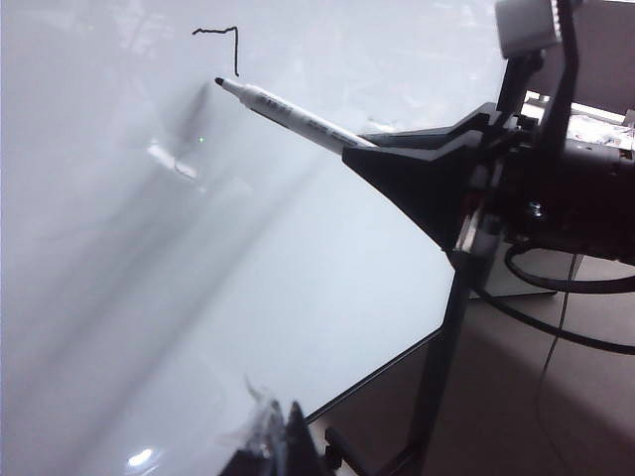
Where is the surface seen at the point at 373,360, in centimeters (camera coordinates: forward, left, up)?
(62.2, -6.6, -16.8)

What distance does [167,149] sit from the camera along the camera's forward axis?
29.6 centimetres

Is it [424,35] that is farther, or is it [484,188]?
[424,35]

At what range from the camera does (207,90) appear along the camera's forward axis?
11.71 inches

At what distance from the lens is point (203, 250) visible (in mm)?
351

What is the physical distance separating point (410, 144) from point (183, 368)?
275 mm

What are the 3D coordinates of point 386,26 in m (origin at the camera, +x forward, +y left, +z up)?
(0.374, -0.050, 0.176)

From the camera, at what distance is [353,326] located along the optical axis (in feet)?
1.796

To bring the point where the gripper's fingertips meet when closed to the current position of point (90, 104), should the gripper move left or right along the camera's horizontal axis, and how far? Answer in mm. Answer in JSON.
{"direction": "left", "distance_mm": 124}

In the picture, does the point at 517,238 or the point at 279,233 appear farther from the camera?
the point at 279,233

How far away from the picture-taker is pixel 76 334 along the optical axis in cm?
31.4

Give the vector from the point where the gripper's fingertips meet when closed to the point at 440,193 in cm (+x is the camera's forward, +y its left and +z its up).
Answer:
(14.3, -7.0, 6.2)

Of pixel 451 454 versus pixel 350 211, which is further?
pixel 451 454

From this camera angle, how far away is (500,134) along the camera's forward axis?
0.785ft

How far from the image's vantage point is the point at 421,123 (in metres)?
0.461

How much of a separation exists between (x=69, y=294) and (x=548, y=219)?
0.951 feet

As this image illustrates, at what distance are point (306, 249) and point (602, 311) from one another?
1.756m

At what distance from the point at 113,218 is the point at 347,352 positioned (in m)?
0.354

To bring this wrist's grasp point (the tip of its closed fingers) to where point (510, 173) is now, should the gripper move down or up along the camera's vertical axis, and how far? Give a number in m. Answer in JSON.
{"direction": "up", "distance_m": 0.070}

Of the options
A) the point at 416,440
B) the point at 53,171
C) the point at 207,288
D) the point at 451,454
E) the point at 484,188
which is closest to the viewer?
the point at 484,188

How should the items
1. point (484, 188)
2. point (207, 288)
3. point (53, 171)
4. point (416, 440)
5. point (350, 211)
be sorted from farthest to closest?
point (416, 440) > point (350, 211) > point (207, 288) > point (53, 171) > point (484, 188)

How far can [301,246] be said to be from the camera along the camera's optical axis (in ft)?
1.388

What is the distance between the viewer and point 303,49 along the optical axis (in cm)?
33.2

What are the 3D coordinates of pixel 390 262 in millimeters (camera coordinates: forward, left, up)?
(539, -77, -28)

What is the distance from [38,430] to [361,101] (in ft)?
1.183

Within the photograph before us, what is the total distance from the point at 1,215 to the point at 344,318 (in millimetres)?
359

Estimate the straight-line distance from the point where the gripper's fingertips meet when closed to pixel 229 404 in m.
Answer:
0.396
